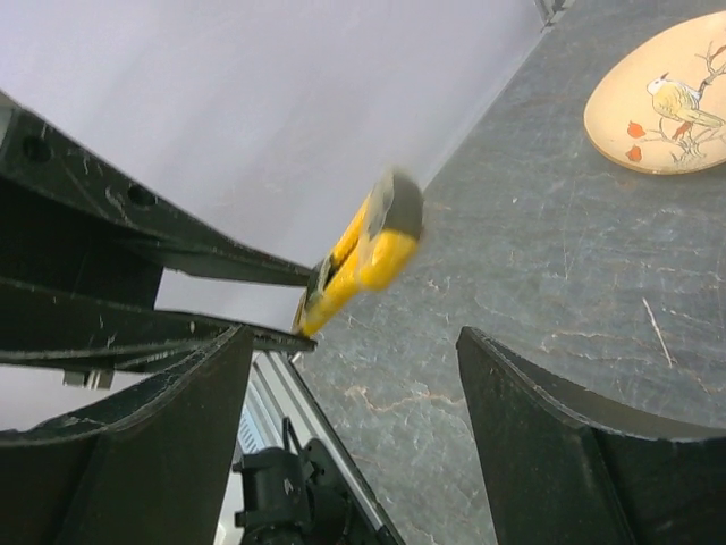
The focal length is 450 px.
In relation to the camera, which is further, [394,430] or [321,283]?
[394,430]

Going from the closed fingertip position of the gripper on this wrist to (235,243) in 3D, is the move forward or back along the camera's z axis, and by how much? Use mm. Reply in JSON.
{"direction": "forward", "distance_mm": 22}

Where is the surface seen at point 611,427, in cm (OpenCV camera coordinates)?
(3.8, 2.3, 6.7)

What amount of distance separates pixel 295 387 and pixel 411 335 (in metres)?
0.20

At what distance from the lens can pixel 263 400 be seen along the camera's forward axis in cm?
68.5

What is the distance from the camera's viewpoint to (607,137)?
491 mm

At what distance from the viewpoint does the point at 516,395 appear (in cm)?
9.4

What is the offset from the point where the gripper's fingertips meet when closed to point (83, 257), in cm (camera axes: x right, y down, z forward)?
(-10.0, -2.7, 1.2)

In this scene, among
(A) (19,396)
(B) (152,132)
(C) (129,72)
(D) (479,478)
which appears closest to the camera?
(D) (479,478)

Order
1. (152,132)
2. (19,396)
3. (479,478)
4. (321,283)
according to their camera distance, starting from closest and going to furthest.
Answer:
(321,283)
(479,478)
(152,132)
(19,396)

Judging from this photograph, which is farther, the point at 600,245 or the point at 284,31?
the point at 284,31

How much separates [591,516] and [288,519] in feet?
1.29

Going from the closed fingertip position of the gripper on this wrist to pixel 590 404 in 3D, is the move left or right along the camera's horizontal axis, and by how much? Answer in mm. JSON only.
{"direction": "right", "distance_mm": 45}

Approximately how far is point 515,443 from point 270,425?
23.77 inches

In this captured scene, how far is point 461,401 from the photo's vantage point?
47.9cm

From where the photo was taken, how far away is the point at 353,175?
687 millimetres

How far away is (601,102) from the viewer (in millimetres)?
513

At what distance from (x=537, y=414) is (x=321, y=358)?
58.1cm

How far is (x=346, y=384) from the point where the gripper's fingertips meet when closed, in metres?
0.47

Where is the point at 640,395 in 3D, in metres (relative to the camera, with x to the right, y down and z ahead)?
(0.239, 0.104, 0.376)

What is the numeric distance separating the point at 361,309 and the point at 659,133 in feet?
1.36

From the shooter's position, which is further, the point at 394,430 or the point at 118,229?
the point at 394,430

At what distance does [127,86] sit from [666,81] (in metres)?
0.60

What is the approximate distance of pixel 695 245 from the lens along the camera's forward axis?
15.81 inches

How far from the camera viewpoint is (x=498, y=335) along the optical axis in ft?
1.60

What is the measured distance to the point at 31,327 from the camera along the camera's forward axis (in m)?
0.13

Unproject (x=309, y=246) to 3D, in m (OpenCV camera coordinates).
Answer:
(-0.082, -0.042, 0.703)
